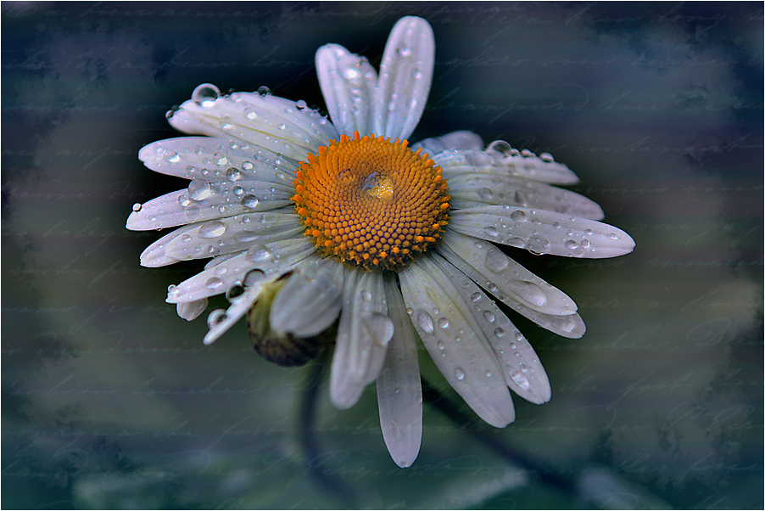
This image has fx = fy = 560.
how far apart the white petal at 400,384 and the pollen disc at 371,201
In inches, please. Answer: 0.7 inches.
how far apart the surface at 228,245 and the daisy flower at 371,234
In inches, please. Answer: 0.5 inches.
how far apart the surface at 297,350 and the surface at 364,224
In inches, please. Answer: 0.6 inches.
